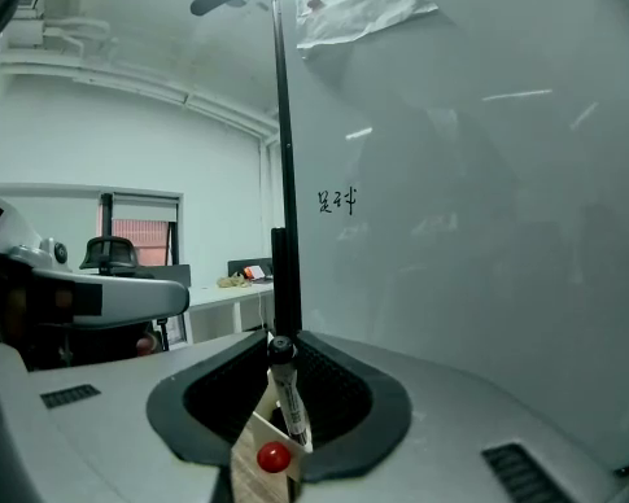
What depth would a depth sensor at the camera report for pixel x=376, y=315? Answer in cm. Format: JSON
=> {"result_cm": 20.0}
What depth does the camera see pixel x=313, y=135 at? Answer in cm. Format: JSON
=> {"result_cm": 22.4}
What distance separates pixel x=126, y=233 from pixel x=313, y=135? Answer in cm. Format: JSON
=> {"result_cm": 226.8}
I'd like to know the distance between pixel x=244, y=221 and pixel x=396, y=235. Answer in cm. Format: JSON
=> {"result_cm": 245.3}
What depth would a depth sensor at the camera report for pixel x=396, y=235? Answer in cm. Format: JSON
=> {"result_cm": 18.5}
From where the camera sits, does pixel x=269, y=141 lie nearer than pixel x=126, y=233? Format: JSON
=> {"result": false}
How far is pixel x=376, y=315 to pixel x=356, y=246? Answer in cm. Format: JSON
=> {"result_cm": 7.5}
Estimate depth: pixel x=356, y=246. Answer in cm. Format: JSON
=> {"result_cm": 20.8}
